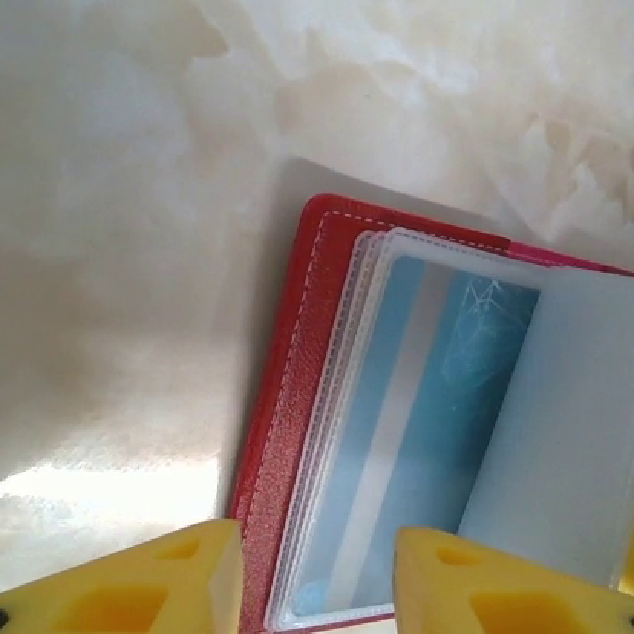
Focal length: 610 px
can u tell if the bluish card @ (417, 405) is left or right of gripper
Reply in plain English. The answer is right.
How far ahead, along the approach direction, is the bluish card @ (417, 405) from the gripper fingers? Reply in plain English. That'd be 0.048 m.
